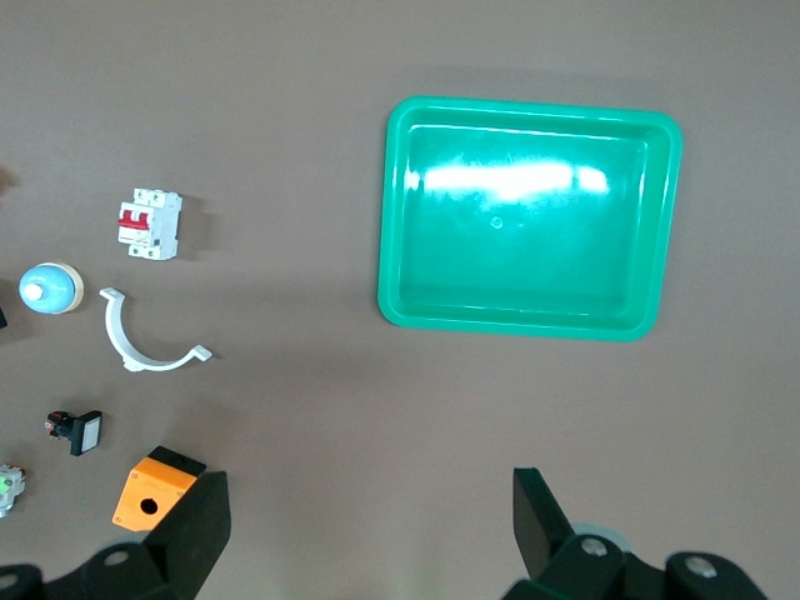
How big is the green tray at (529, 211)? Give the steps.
True size ~ 33.2 cm
Edges: (382, 209), (669, 228)
Size in the image = sqrt((669 - 382)**2 + (228 - 209)**2) = 288 px
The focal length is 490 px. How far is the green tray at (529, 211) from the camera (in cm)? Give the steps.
Depth = focal length * true size / size in the image = 490 * 33.2 / 288 = 56.5 cm
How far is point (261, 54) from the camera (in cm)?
55.7
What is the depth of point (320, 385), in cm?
62.0
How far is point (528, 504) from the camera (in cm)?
12.9
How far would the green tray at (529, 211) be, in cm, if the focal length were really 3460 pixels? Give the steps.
Depth = focal length * true size / size in the image = 3460 * 33.2 / 288 = 398.9 cm
